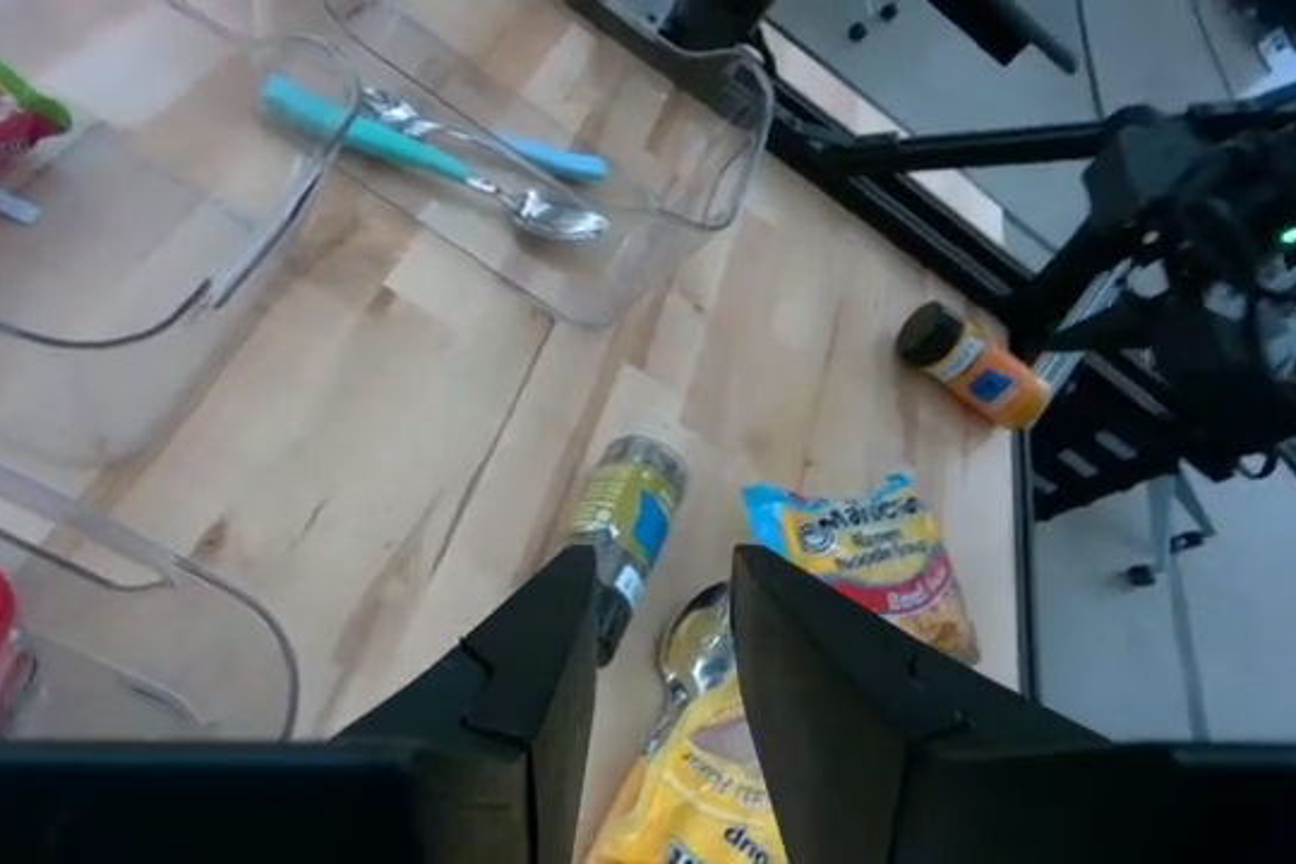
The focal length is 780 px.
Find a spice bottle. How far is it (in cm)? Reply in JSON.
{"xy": [942, 344], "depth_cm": 56.1}
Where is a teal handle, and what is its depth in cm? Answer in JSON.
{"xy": [291, 104], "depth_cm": 40.5}
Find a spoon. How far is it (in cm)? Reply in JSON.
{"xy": [548, 214], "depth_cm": 46.6}
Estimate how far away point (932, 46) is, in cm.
318.6
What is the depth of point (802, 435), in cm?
49.1
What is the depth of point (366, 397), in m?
0.36
